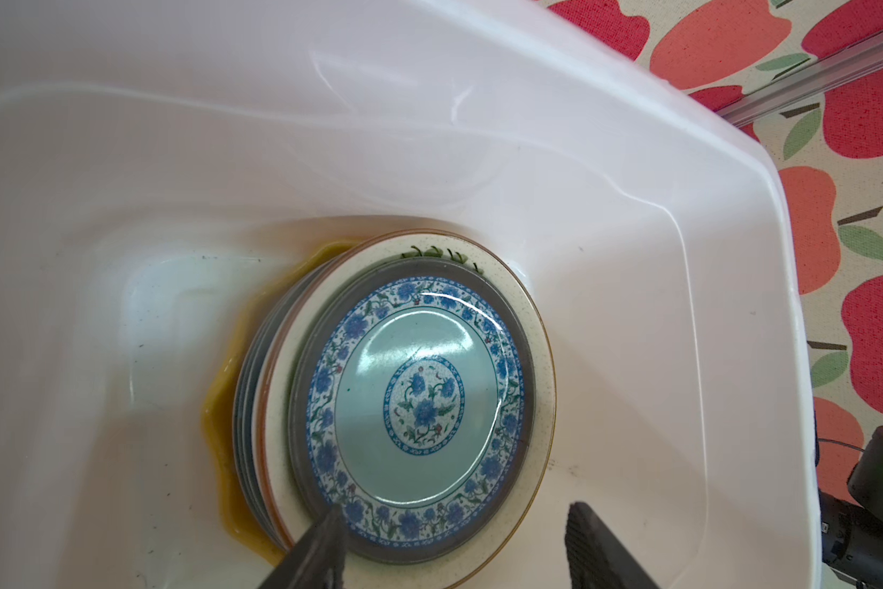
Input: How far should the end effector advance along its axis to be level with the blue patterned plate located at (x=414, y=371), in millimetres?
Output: 104 millimetres.
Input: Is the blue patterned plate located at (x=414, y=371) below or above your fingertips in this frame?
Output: In the frame, the blue patterned plate located at (x=414, y=371) is above the fingertips.
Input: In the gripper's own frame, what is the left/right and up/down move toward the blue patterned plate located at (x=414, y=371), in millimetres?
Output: The gripper should go 25 millimetres left and 29 millimetres down.
